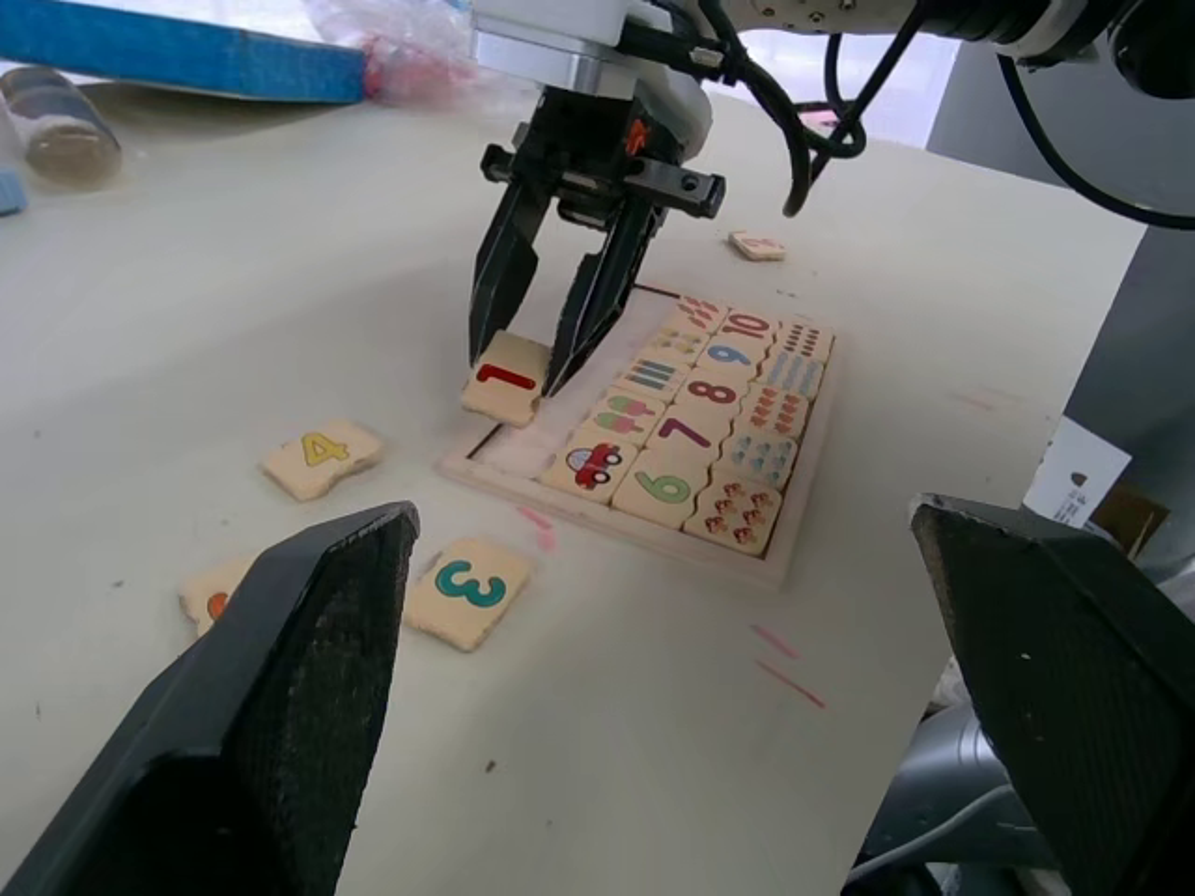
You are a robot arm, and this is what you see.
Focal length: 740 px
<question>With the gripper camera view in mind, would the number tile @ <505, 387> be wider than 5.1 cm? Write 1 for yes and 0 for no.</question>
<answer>0</answer>
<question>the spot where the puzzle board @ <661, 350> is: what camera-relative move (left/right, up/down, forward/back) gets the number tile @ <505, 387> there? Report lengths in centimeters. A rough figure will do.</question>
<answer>6 cm right; 2 cm up; 8 cm forward.</answer>
